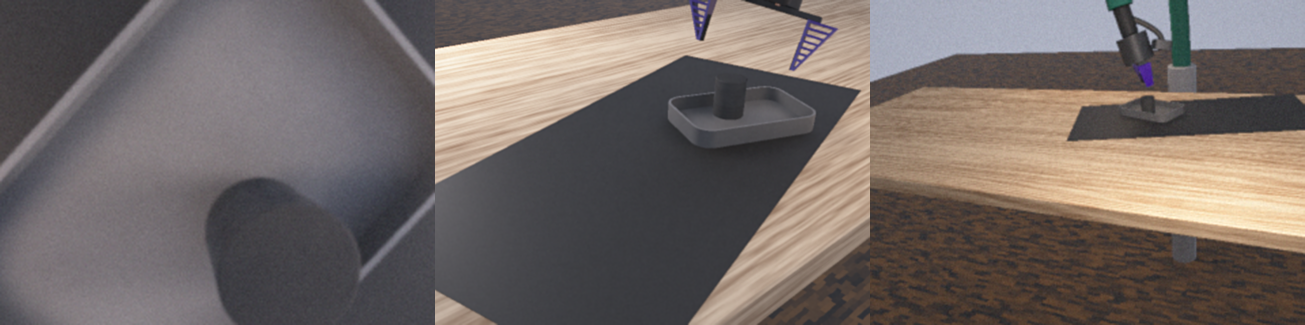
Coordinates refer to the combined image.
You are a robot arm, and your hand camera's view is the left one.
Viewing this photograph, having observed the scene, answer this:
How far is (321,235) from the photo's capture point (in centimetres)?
10.4

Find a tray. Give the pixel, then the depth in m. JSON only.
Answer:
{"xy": [152, 166], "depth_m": 0.142}

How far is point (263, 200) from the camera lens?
0.361ft

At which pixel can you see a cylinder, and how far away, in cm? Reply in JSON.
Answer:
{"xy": [280, 261], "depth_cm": 10.4}

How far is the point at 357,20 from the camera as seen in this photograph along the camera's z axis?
0.452ft

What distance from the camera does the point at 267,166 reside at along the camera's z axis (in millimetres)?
145
